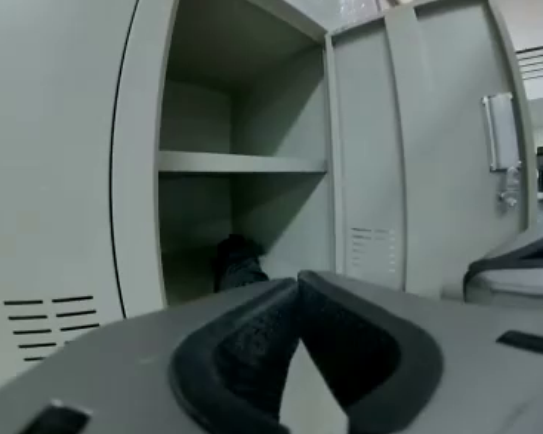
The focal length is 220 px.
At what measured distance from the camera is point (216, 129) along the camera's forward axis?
59.2 cm

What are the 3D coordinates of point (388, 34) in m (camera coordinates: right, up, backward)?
(0.156, 0.239, -0.209)

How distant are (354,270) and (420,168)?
0.178 m

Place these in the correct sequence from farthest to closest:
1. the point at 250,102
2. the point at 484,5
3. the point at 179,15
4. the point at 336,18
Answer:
the point at 250,102 → the point at 336,18 → the point at 179,15 → the point at 484,5

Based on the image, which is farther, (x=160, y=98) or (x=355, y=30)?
(x=355, y=30)

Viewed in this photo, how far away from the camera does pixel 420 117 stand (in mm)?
216

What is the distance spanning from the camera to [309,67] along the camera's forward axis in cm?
35.2

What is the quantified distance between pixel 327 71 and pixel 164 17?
0.242 m

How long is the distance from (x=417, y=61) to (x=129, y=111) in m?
0.317

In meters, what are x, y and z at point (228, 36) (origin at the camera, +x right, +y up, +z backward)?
(-0.080, 0.289, -0.289)

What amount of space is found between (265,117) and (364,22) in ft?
0.997

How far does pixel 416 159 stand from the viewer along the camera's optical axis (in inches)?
9.10

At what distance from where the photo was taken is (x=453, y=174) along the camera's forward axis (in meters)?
0.209

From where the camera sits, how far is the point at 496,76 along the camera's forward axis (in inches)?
5.71

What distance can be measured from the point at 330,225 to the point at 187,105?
0.470m

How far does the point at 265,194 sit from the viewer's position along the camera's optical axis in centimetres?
52.4

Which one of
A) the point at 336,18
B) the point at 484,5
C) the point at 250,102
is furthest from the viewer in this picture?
the point at 250,102

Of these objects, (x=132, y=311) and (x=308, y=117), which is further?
(x=308, y=117)

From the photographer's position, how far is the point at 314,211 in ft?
1.357

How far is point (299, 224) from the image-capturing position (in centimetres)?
45.1

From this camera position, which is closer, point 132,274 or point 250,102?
point 132,274

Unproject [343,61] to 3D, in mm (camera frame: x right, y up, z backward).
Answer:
(109, 234, -273)

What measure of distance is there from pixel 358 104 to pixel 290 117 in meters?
0.177
